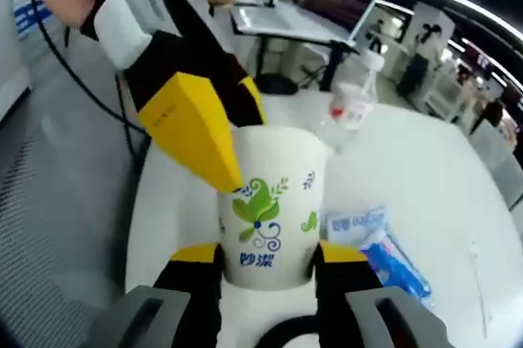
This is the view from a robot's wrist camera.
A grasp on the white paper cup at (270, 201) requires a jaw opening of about 5.3 centimeters.
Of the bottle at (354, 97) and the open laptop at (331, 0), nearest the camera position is the bottle.
